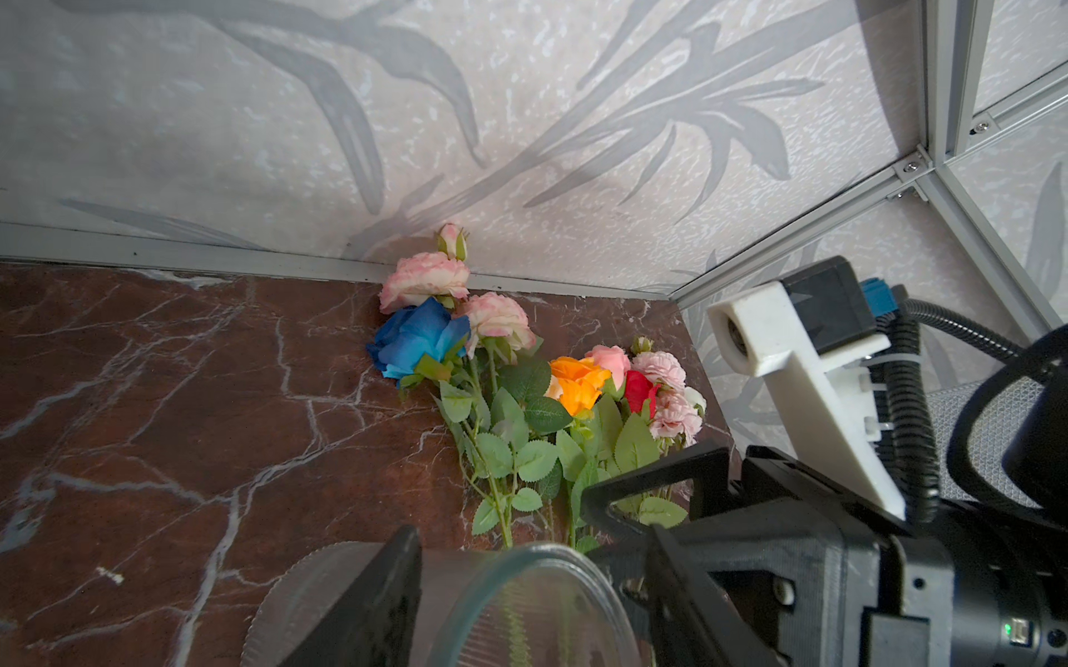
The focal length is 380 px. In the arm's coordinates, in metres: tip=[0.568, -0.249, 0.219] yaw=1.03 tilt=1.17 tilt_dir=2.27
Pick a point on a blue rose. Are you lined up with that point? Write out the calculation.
Blue rose: pixel (420, 329)
Where the gripper would land if it went straight down: (529, 548)
Error right in the picture ≈ 0.009 m, after correcting for the viewing angle (in raw pixels, the point is left of the landing spot)
Error up in the picture ≈ 0.142 m
Picture right, in the arm's axes = (cos(yaw), sin(yaw)) = (cos(1.03), sin(1.03)) = (0.515, 0.857)
Picture up, in the arm's axes = (-sin(yaw), cos(yaw)) = (-0.857, 0.515)
Move = error right * picture right + error up * picture up = 0.009 * (0.515, 0.857) + 0.142 * (-0.857, 0.515) = (-0.117, 0.081) m
New position = tip + move = (0.568, -0.249) + (-0.117, 0.081) = (0.451, -0.168) m
Length of the move = sqrt((-0.117)^2 + 0.081^2) = 0.142 m
Lined up (within 0.02 m)? 0.142 >= 0.02, so no
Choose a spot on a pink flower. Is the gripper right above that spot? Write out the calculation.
Pink flower: pixel (428, 274)
Where the gripper would land if it went straight down: (529, 548)
Error right in the picture ≈ 0.009 m, after correcting for the viewing angle (in raw pixels, the point is left of the landing spot)
Error up in the picture ≈ 0.192 m
Picture right, in the arm's axes = (cos(yaw), sin(yaw)) = (cos(1.03), sin(1.03)) = (0.515, 0.857)
Picture up, in the arm's axes = (-sin(yaw), cos(yaw)) = (-0.857, 0.515)
Move = error right * picture right + error up * picture up = 0.009 * (0.515, 0.857) + 0.192 * (-0.857, 0.515) = (-0.160, 0.107) m
New position = tip + move = (0.568, -0.249) + (-0.160, 0.107) = (0.408, -0.142) m
Length of the move = sqrt((-0.160)^2 + 0.107^2) = 0.192 m
Lined up (within 0.02 m)? 0.192 >= 0.02, so no
